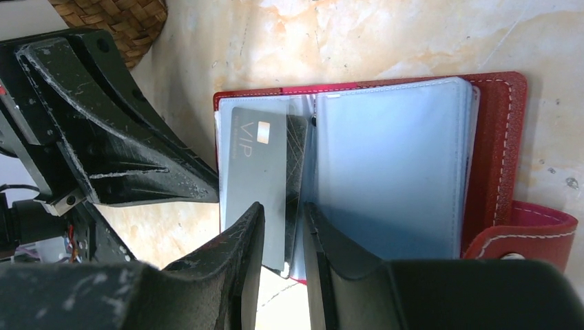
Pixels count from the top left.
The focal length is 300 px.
- Which of these two is farther away from the gripper's fingertips: the red card holder at pixel [526, 229] or the wicker basket at pixel [132, 18]?
- The wicker basket.
- Is the grey card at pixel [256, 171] to the right or left of the gripper in the image?
- Left.
- If the grey card is your reference, is the wicker basket at pixel [132, 18] up or down in this image?
- Up.
- Would the fingertips overshoot the grey card if the gripper advanced 4.2 cm? Write 1 for yes and 0 for no.
- 1
